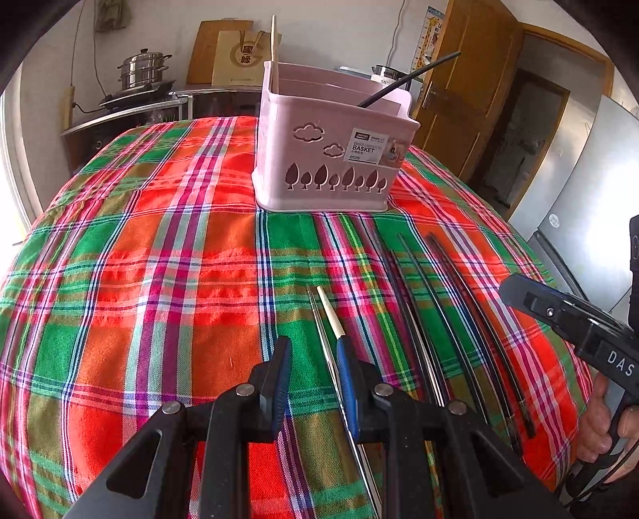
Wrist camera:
[request] The point at <175, 175> to the point at <129, 349>, how far (mm)? Return JSON.
[reply] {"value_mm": 210}
[request] The point at <382, 321> to the point at <320, 214>, how far (mm)? Return JSON.
[reply] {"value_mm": 120}
[request] The point at <493, 137> to the point at <500, 207>, how far (mm)? Return JSON.
[reply] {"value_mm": 1045}
[request] how far away is the point at <175, 175> from the camera in this shot
[mm] Return JSON.
[reply] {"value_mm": 233}
[request] Depth reading at the point at <382, 321> (mm)? Return JSON.
[reply] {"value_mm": 163}
[request] What's the depth to the point at <500, 207> (mm)? Return JSON.
[reply] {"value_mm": 2657}
[request] In this image, which is closer: the point at <481, 373> or the point at <320, 214>? Return JSON.
[reply] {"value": "point at <481, 373>"}
